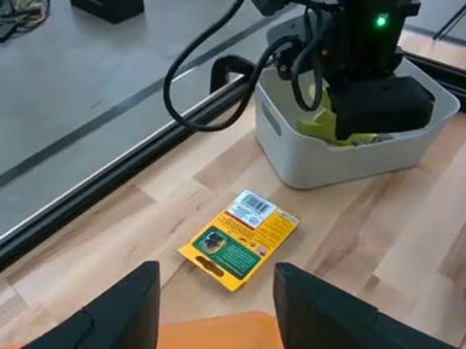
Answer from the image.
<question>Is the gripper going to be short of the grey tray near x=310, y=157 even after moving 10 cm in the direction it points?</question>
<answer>yes</answer>
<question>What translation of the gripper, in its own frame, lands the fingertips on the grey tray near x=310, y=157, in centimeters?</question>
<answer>right: 12.3, down: 3.3, forward: 30.3</answer>
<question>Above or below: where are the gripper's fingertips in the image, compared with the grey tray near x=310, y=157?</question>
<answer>below</answer>
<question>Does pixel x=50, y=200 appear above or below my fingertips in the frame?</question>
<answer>above</answer>
